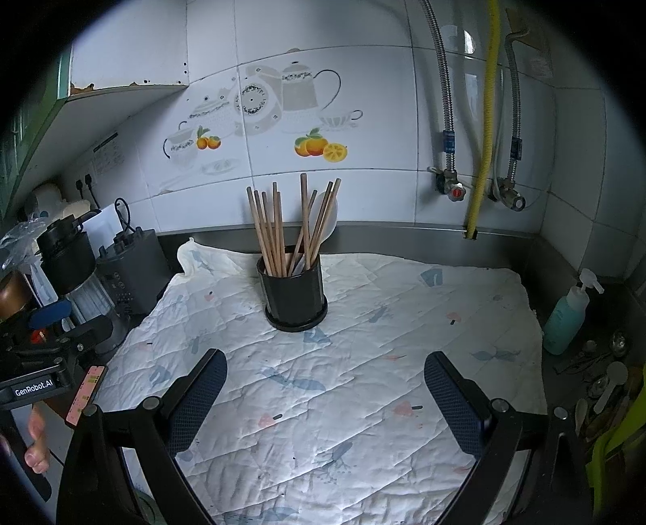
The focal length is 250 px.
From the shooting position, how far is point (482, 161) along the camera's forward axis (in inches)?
13.87

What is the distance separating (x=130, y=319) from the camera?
463 millimetres

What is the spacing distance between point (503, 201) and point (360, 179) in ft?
0.943

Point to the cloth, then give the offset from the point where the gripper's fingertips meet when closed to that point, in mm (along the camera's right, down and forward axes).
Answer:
[323, 424], offset (-3, 145, 142)

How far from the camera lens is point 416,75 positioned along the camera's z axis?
304mm

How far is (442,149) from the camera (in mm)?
377

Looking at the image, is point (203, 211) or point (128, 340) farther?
point (203, 211)

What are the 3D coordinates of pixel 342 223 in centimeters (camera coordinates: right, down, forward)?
(3.7, -10.9, 48.6)

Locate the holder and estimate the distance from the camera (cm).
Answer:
(294, 297), 37.4 cm

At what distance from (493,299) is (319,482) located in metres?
0.427

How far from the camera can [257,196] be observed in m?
0.405

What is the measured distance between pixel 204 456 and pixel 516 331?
51.2 cm

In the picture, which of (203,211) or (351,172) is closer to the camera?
(351,172)

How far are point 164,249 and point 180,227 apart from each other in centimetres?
7.8

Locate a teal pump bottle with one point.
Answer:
(569, 315)

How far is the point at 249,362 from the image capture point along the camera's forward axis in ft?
1.175

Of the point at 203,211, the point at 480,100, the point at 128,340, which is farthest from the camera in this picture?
the point at 203,211

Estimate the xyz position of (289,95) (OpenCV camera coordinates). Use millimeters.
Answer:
(-65, -338, 365)

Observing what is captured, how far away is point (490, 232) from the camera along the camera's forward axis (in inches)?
16.74

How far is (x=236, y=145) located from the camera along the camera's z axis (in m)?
0.433
